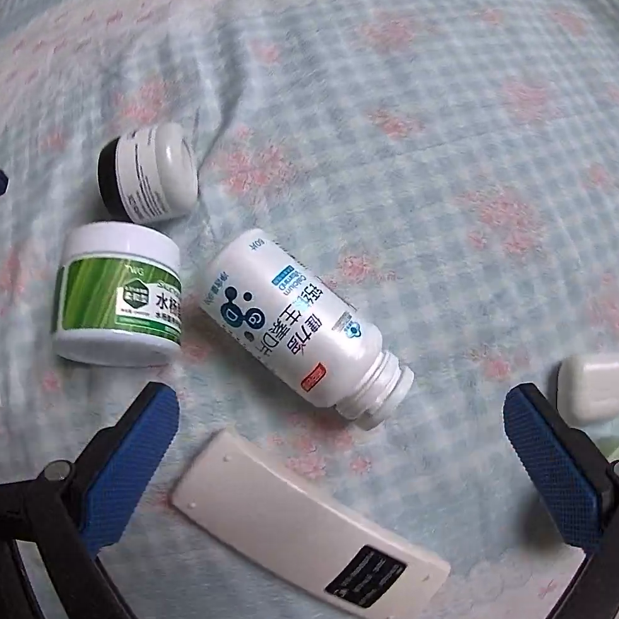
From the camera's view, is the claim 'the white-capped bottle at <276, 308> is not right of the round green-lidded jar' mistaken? Yes.
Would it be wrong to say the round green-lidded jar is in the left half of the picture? No.
